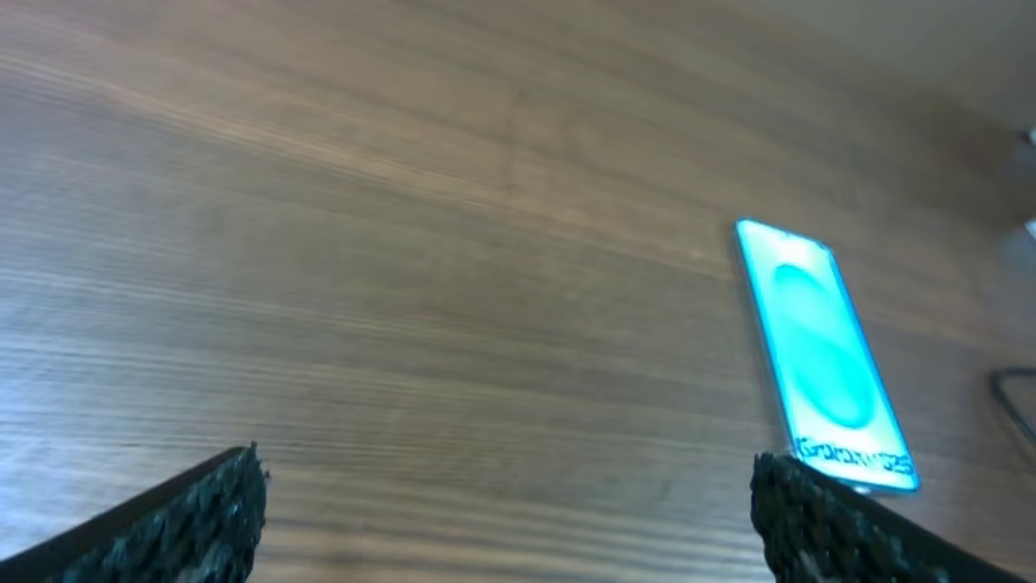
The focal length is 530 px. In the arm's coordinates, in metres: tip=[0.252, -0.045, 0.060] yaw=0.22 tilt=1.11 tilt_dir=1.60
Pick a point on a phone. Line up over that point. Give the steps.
Phone: pixel (844, 426)
Where the gripper would land: (419, 547)
Offset right in the image: about 0.187 m
Offset up in the image: about 0.062 m
Image right, in the arm's axes = (cos(yaw), sin(yaw)) = (cos(0.22), sin(0.22)) = (0.976, 0.218)
Image up, in the arm's axes = (-sin(yaw), cos(yaw)) = (-0.218, 0.976)
Move = offset right * image right + offset up * image up = 0.187 * (0.976, 0.218) + 0.062 * (-0.218, 0.976) = (0.169, 0.101) m
Target = tip + move = (0.252, -0.045) + (0.169, 0.101) = (0.421, 0.056) m
Distance to move = sqrt(0.169^2 + 0.101^2) = 0.197 m
Lined up before the move (within 0.02 m)? 0.197 >= 0.02, so no
